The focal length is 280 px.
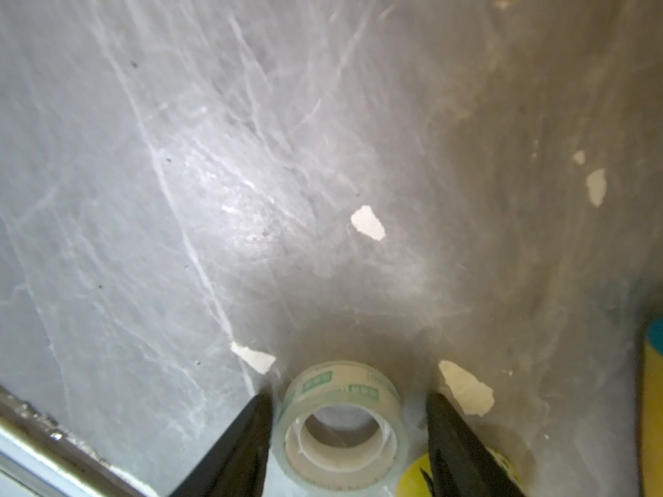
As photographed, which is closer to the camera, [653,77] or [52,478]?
[653,77]

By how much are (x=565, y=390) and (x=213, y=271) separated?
0.370 feet

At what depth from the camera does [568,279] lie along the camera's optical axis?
0.242ft

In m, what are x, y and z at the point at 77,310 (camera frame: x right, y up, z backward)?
(-0.075, -0.017, -0.086)

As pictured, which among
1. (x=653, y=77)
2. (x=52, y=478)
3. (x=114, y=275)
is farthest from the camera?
(x=52, y=478)

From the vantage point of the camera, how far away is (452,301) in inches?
3.06

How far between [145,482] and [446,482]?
0.353ft

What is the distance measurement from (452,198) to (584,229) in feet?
0.117

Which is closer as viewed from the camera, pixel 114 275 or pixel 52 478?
pixel 114 275

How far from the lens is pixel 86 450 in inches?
4.06

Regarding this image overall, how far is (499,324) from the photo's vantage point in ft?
0.259

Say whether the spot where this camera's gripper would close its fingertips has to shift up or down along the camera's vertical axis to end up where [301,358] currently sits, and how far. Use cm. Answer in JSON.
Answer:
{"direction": "up", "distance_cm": 2.0}

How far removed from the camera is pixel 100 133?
71 millimetres

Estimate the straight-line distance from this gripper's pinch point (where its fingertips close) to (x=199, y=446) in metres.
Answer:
0.053

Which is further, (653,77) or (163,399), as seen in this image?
(163,399)

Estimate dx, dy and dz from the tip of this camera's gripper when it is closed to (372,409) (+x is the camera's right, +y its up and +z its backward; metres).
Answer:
(0.007, 0.008, 0.015)

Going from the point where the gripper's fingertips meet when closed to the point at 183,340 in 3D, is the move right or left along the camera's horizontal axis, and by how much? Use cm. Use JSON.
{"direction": "left", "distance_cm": 5.0}

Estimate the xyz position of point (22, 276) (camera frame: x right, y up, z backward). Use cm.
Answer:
(-8.7, -0.8, -8.3)

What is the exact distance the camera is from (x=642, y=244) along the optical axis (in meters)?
0.070

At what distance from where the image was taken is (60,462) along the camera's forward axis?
104 mm

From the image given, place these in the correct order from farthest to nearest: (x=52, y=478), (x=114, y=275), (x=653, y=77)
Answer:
(x=52, y=478)
(x=114, y=275)
(x=653, y=77)

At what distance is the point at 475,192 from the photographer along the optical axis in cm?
6.9

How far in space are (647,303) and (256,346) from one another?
11.3 cm

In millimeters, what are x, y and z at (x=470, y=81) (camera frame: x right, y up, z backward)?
(32, 35, -62)

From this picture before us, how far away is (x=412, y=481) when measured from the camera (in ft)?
0.310

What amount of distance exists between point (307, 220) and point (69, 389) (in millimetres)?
96

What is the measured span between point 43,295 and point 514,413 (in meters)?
0.148
